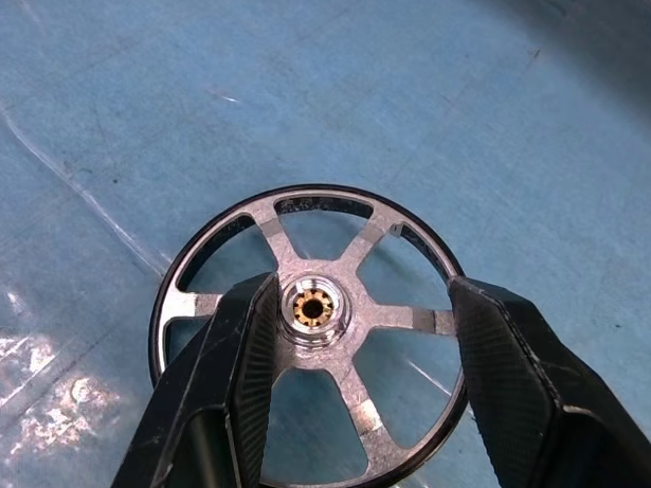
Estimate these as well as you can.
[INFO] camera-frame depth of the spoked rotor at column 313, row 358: 0.10 m
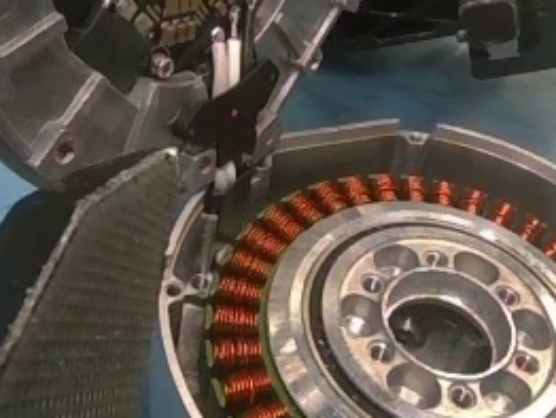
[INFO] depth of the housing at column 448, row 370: 0.14 m
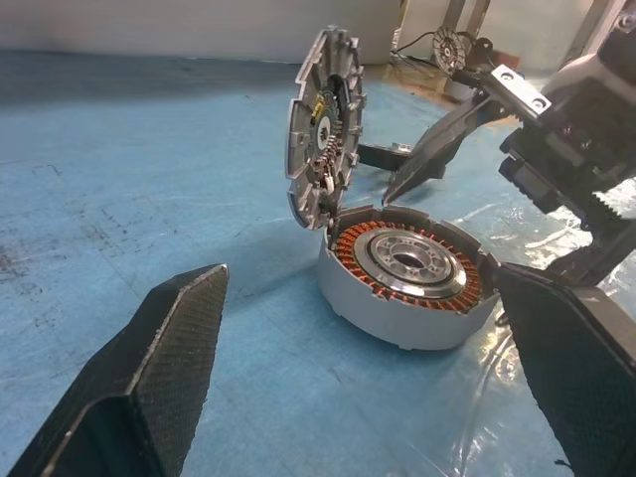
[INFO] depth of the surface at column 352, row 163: 0.21 m
